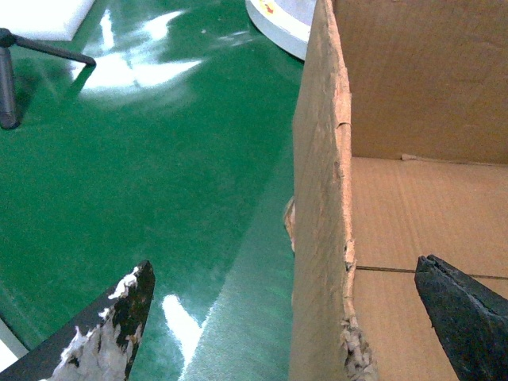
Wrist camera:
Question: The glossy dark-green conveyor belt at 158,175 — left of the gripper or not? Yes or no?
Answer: yes

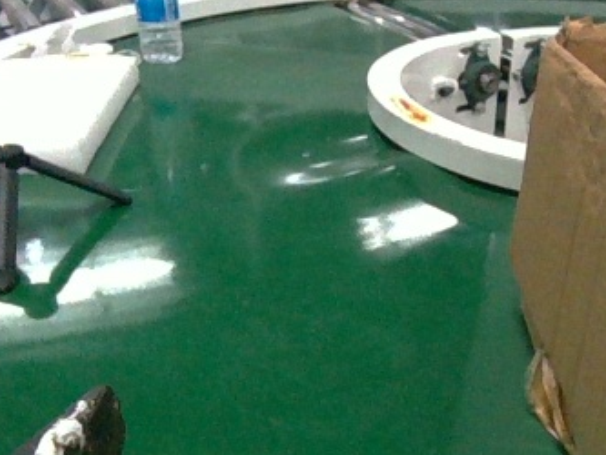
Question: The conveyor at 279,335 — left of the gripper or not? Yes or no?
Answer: yes

